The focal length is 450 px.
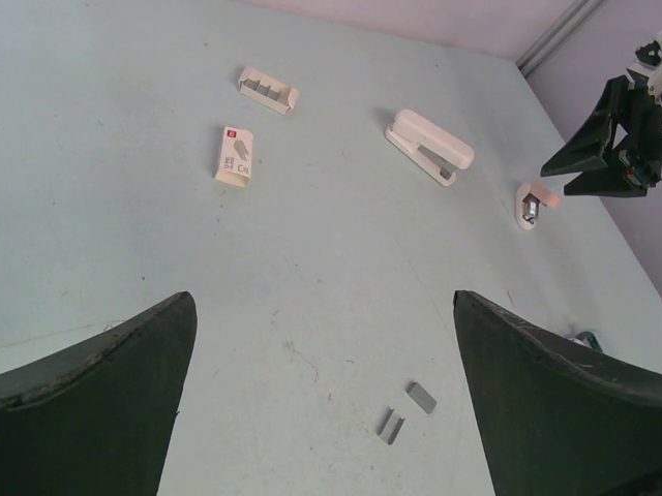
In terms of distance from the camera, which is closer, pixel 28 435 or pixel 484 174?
pixel 28 435

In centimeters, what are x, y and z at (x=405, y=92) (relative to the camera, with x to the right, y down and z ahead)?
(10.5, -21.7, 62.0)

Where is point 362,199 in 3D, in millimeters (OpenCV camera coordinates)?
(34, -52, 482)

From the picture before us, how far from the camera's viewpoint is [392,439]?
1.192 feet

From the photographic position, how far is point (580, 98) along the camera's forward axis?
2.571 ft

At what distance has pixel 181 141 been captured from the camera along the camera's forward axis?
0.415 meters

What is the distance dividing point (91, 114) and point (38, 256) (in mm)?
144

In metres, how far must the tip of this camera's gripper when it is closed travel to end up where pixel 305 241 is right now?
0.276

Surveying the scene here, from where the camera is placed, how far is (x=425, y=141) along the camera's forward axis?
20.70 inches

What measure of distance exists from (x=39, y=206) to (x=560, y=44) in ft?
2.810

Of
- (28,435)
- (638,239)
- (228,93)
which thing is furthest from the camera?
(638,239)

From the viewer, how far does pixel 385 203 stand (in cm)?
49.6

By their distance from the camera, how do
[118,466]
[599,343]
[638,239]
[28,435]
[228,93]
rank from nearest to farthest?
[28,435] → [118,466] → [228,93] → [599,343] → [638,239]

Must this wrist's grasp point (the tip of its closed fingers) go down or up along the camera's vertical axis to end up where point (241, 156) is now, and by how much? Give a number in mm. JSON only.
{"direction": "up", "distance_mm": 103}

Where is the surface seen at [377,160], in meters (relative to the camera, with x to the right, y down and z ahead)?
(0.054, -0.103, 0.525)

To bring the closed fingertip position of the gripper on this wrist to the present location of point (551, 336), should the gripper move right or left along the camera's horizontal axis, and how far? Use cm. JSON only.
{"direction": "right", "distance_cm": 5.3}

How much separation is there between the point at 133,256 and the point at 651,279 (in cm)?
76.3

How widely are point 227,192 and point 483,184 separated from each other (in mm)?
355

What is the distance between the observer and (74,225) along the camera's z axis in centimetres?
33.5

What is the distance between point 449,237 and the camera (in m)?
0.514

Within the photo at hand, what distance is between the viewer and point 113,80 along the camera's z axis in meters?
0.413

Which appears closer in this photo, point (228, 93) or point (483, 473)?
point (483, 473)

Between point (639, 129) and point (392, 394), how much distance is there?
38.0cm

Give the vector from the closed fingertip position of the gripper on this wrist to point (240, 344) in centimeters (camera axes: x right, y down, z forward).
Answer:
(-6.9, 5.7, 19.8)

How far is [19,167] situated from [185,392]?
0.214 metres

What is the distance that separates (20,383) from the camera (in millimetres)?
76

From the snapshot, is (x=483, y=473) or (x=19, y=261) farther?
(x=483, y=473)
